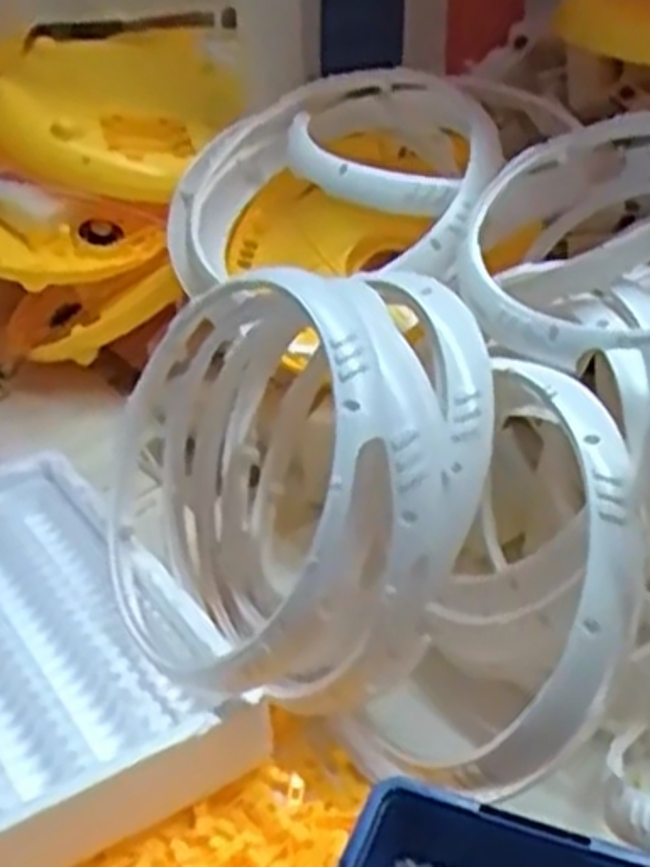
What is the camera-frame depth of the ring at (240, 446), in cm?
50.8
